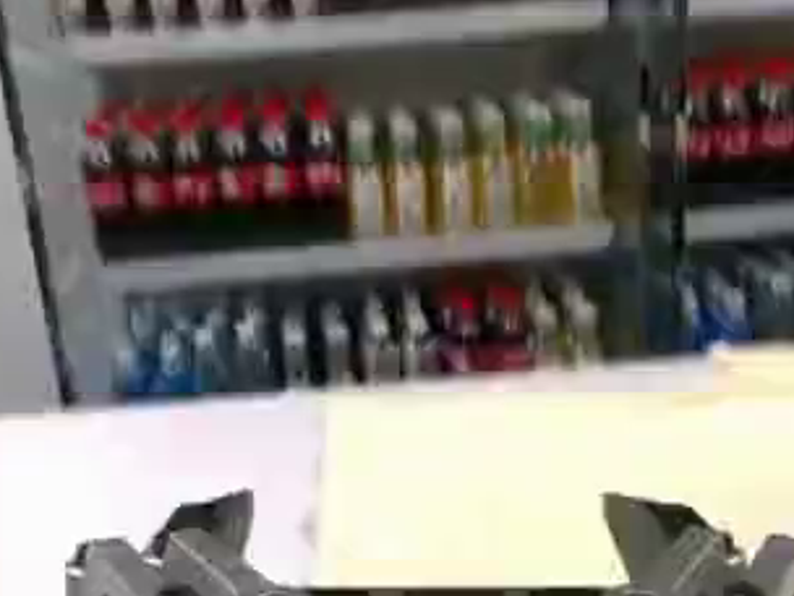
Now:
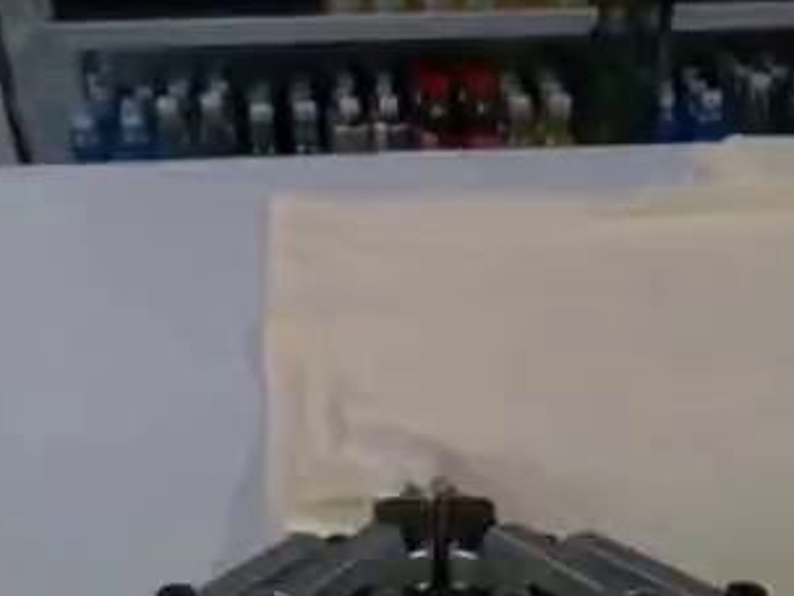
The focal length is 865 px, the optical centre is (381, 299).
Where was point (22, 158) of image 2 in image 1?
[65, 391]
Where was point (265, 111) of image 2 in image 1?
[298, 336]
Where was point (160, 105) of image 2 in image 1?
[198, 336]
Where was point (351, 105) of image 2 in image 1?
[381, 327]
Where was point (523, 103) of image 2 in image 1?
[548, 315]
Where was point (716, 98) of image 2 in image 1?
[739, 300]
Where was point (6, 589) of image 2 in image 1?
out of view
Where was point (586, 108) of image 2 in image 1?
[610, 316]
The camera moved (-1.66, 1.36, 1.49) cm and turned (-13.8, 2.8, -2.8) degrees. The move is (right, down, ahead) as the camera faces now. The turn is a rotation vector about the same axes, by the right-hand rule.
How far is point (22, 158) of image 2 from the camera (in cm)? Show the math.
Same point in image 1: (65, 391)
Lens distortion: small
With the camera's turn undone = (65, 391) rotated by (13.8, -2.8, 2.8) degrees = (15, 164)
Parallax in x = 15 - 22 = -7 px, too small to triangulate
Depth ≈ 134.3 cm
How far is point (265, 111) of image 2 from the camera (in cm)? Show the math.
Same point in image 1: (298, 336)
Lens distortion: small
With the camera's turn undone = (298, 336) rotated by (13.8, -2.8, 2.8) degrees = (256, 120)
Parallax in x = 256 - 265 = -9 px, too small to triangulate
Depth ≈ 144.2 cm
